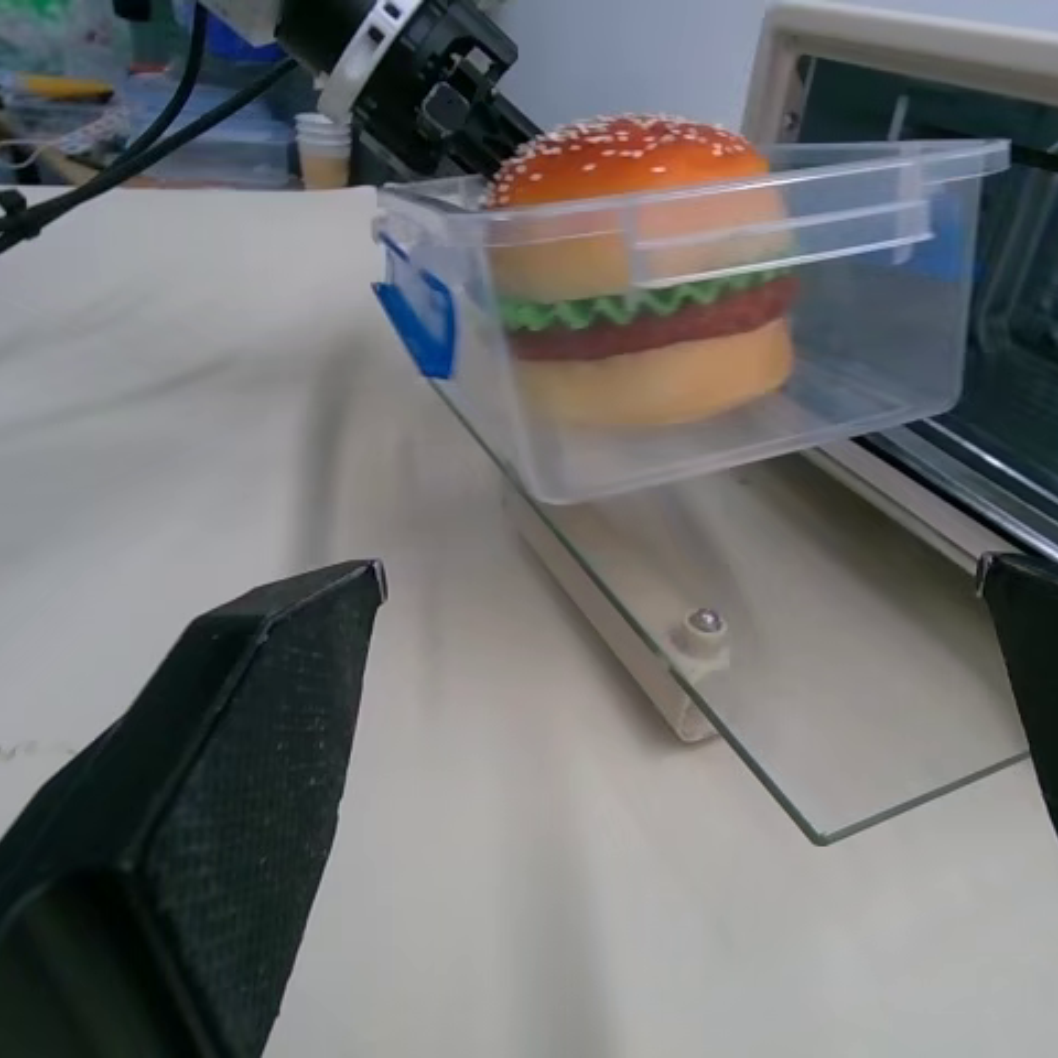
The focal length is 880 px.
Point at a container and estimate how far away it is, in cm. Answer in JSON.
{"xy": [867, 225], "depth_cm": 21.1}
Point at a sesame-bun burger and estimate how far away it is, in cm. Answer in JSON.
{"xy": [611, 353], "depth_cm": 20.6}
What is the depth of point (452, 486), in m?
0.362
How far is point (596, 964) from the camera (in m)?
0.190
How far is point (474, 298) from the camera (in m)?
0.201
